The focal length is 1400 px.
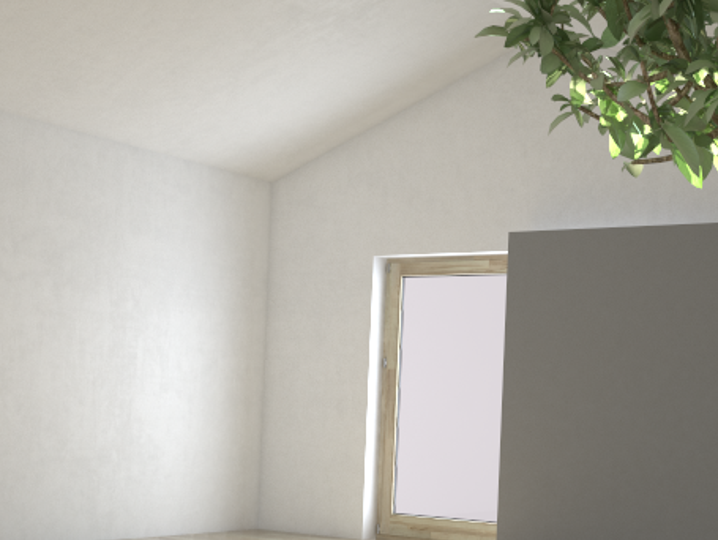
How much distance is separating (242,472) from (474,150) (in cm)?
304

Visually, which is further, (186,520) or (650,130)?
(186,520)

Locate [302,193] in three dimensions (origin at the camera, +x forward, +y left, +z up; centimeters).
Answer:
(1112, 45, 59)

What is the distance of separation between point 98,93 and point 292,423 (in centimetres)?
322

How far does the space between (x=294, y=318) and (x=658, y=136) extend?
30.0ft

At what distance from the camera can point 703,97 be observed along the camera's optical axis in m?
1.95

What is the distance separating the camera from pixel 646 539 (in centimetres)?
897

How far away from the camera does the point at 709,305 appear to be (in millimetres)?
8935

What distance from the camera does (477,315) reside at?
34.1 ft

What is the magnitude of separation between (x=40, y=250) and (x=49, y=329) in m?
0.52

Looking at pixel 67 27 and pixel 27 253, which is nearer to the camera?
pixel 67 27

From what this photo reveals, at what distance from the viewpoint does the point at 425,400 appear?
10559 mm

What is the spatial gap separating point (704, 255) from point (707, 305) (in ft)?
1.05

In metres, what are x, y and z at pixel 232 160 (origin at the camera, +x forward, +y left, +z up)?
(10.64, 0.96, 0.82)

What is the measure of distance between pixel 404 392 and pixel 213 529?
1797 mm

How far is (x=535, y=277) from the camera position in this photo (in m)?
9.61

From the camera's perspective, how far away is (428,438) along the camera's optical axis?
34.5 feet

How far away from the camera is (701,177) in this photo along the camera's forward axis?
2.01m

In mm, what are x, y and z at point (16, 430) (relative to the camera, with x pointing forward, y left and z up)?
(8867, 2206, -1028)

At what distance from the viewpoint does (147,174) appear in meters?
10.0

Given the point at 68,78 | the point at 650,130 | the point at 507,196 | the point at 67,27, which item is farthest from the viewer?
the point at 507,196

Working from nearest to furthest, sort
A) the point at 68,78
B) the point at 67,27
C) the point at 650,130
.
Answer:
1. the point at 650,130
2. the point at 67,27
3. the point at 68,78

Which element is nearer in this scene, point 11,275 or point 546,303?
point 11,275
